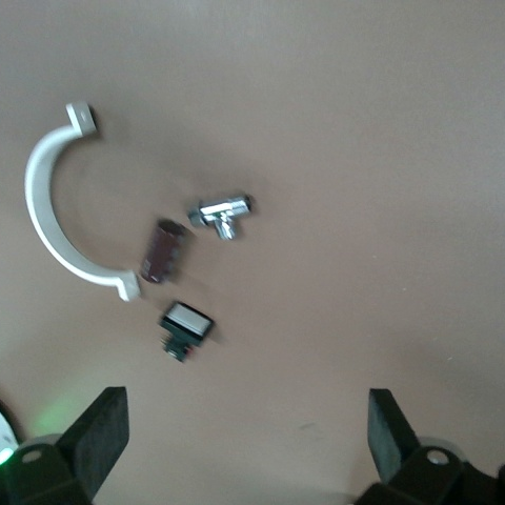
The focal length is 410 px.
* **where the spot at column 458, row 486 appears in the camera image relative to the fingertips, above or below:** below
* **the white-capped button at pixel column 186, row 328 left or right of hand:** left
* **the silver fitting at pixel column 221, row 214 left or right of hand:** left
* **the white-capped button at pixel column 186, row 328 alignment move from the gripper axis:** left: 3.1in / down: 1.3in
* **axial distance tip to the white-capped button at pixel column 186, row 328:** 9.9in
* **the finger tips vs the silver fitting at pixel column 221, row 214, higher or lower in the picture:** lower
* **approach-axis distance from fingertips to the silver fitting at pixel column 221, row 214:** 8.7in
